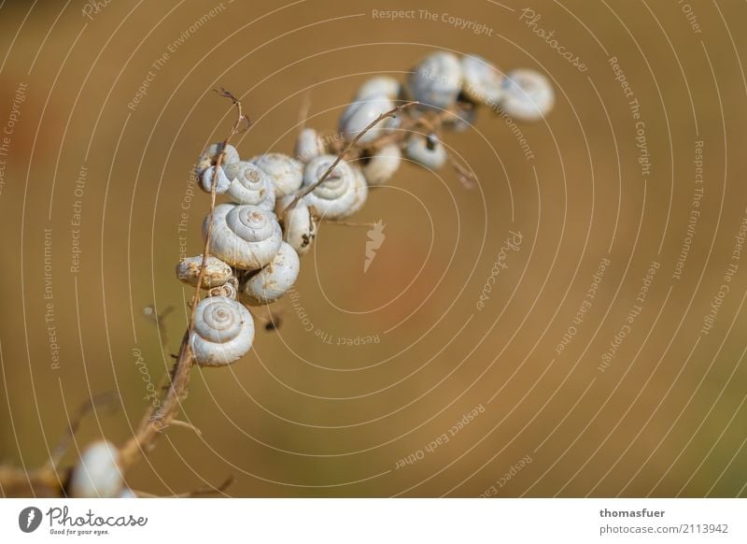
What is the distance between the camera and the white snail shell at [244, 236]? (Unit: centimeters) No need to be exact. roughly 19 centimeters
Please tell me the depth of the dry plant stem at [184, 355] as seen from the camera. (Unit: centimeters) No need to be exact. roughly 19 centimeters
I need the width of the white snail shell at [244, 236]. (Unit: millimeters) roughly 14 millimeters
